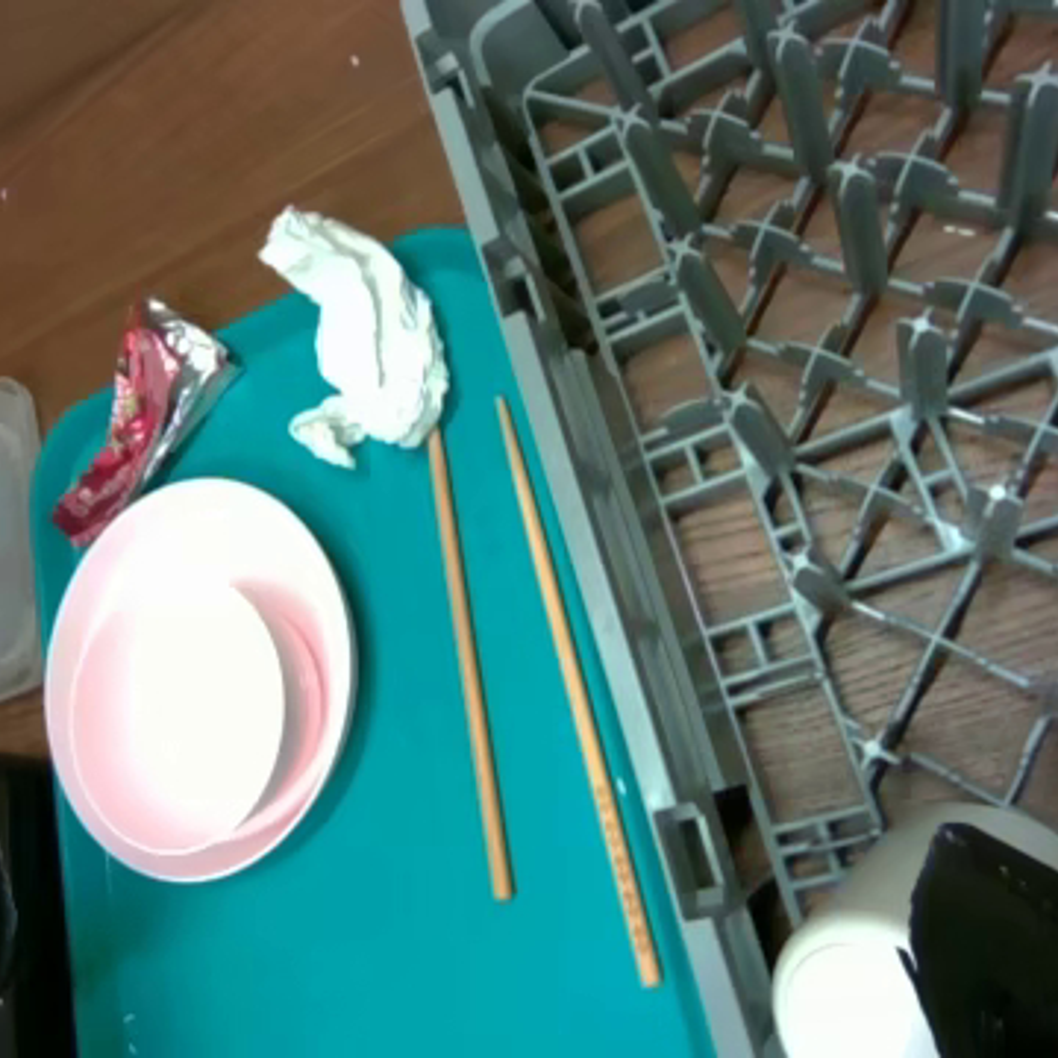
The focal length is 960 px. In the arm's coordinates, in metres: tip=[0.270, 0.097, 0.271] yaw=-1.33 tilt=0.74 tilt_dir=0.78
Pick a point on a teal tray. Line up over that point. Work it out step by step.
Teal tray: at (342, 953)
Spot straight below the gripper: (792, 755)
Gap right in the picture ≈ -0.189 m
Gap up in the picture ≈ -0.087 m
Picture right, in the arm's axes = (cos(yaw), sin(yaw)) = (cos(-1.33), sin(-1.33)) = (0.238, -0.971)
Picture up, in the arm's axes = (-sin(yaw), cos(yaw)) = (0.971, 0.238)
Move = gap right × picture right + gap up × picture up = -0.189 × (0.238, -0.971) + (-0.087) × (0.971, 0.238) = (-0.129, 0.163) m
New position = tip + move = (0.270, 0.097) + (-0.129, 0.163) = (0.141, 0.260) m
Distance to move = √((-0.129)² + 0.163²) = 0.208 m
Lined up before moving (within 0.02 m)? 0.208 ≥ 0.02, so no
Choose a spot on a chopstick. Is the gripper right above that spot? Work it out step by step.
Chopstick: at (586, 739)
Spot straight below the gripper: (792, 755)
Gap right in the picture ≈ -0.076 m
Gap up in the picture ≈ 0.005 m
Picture right, in the arm's axes = (cos(yaw), sin(yaw)) = (cos(-1.33), sin(-1.33)) = (0.238, -0.971)
Picture up, in the arm's axes = (-sin(yaw), cos(yaw)) = (0.971, 0.238)
Move = gap right × picture right + gap up × picture up = -0.076 × (0.238, -0.971) + 0.005 × (0.971, 0.238) = (-0.013, 0.075) m
New position = tip + move = (0.270, 0.097) + (-0.013, 0.075) = (0.257, 0.172) m
Distance to move = √((-0.013)² + 0.075²) = 0.076 m
Lined up (within 0.02 m)? 0.076 ≥ 0.02, so no
